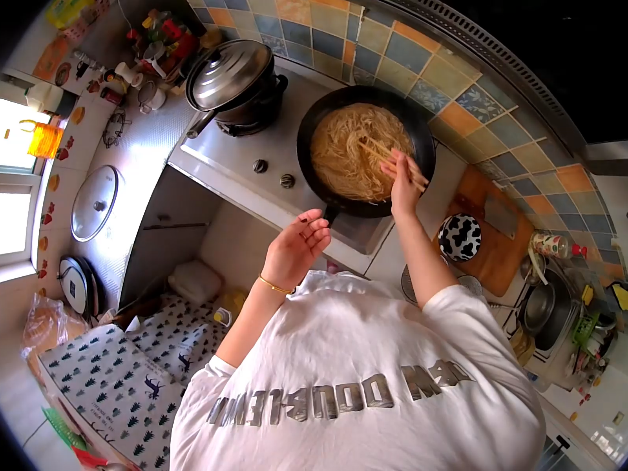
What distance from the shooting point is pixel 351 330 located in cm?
28.4

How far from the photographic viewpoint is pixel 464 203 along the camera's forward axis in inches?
24.24

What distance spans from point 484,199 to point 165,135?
43.84 inches

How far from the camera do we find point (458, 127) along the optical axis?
0.529m

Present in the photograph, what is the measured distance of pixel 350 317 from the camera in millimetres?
321

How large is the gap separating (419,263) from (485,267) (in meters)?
0.459

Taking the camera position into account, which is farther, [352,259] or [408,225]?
[352,259]

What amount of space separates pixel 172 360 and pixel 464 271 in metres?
1.084

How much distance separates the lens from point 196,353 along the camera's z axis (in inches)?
31.84

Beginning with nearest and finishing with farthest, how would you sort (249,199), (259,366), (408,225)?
(259,366)
(408,225)
(249,199)

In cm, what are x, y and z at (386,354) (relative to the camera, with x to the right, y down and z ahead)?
(7.8, 13.0, 23.2)

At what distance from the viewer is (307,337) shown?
11.30 inches

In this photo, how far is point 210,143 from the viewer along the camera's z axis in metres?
2.309

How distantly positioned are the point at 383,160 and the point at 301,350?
0.407m

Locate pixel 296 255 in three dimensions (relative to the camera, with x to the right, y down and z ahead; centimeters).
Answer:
(-2.7, 3.1, 38.5)

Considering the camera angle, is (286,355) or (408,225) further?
(408,225)

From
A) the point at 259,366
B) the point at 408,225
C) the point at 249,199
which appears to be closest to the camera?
the point at 259,366

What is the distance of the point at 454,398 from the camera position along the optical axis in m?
0.160

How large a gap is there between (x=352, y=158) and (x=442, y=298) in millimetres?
386

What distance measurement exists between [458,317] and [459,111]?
1.590ft

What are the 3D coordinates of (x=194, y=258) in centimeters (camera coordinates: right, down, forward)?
(-71.8, 13.2, 132.4)

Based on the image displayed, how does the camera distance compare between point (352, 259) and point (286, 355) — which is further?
point (352, 259)

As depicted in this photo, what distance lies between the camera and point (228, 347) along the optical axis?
0.350 metres
